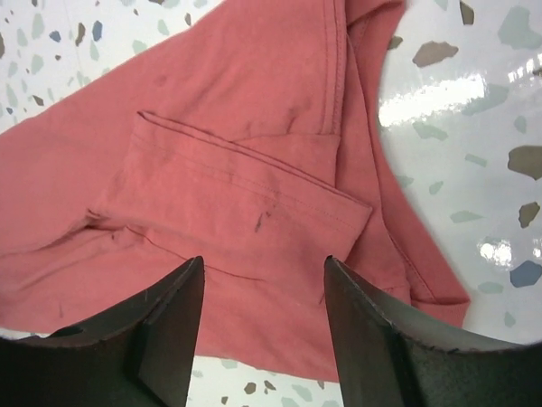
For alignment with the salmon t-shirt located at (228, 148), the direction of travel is left.
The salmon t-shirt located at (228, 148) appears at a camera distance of 25 cm.
